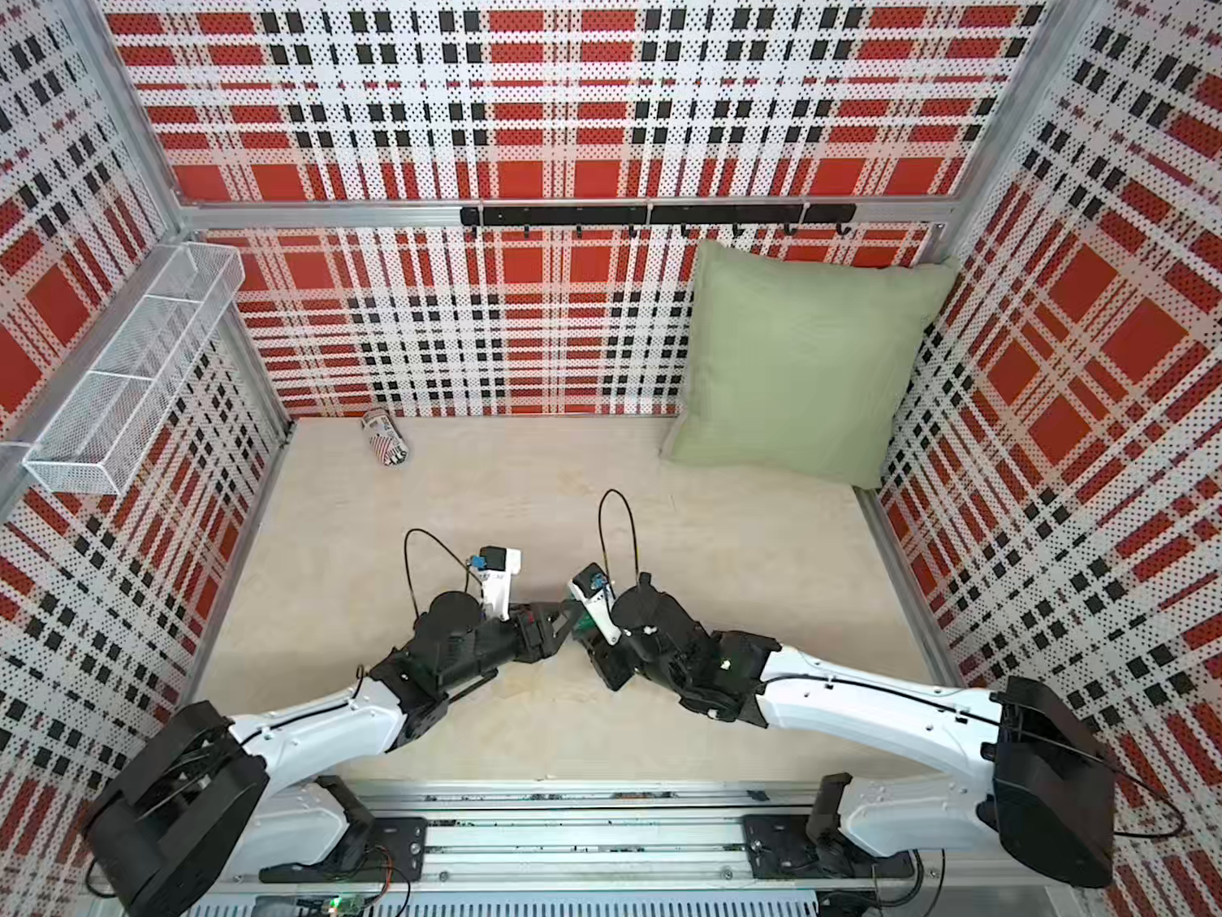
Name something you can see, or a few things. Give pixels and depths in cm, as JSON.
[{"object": "metal can", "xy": [381, 429], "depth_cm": 118.5}]
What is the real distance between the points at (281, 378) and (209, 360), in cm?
16.4
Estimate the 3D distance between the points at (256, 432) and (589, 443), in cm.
67.4
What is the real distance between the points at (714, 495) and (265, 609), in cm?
81.4
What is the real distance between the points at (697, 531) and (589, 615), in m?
0.43
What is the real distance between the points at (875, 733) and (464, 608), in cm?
39.8
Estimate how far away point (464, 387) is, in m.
1.24
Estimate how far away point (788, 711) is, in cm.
53.7
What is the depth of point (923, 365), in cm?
103.1
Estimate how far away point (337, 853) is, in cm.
64.1
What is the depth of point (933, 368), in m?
1.01
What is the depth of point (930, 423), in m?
1.02
